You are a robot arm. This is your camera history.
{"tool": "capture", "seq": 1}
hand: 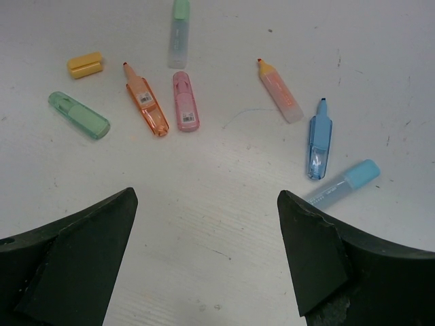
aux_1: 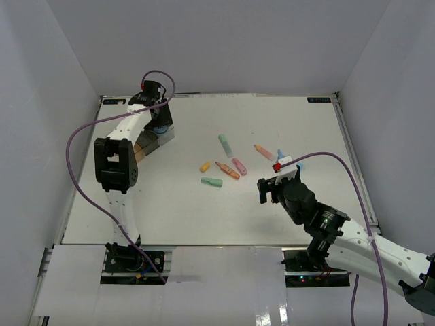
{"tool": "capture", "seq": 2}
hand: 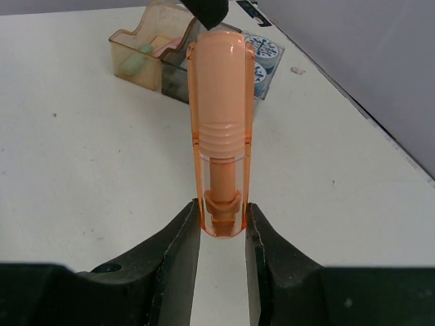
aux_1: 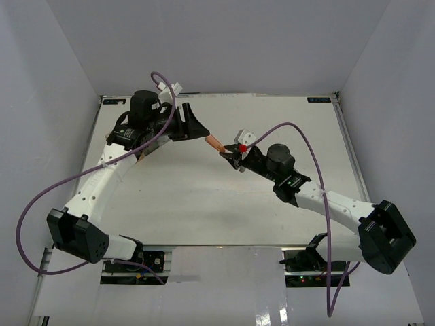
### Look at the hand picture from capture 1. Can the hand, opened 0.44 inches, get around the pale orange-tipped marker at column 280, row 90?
nope

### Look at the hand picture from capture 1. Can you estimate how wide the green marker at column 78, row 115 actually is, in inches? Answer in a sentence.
The green marker at column 78, row 115 is approximately 1.0 inches in width.

